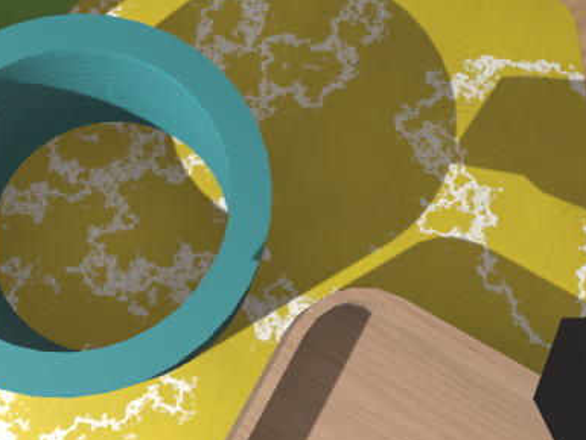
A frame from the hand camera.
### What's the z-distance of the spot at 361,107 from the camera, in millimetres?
roughly 204 mm

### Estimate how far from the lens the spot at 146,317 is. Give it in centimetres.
roughly 18.0 cm

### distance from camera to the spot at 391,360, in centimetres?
roughly 18.3 cm

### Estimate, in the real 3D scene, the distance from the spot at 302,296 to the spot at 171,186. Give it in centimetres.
roughly 5.5 cm

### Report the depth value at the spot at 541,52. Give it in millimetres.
roughly 217 mm

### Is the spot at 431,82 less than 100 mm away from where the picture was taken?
no

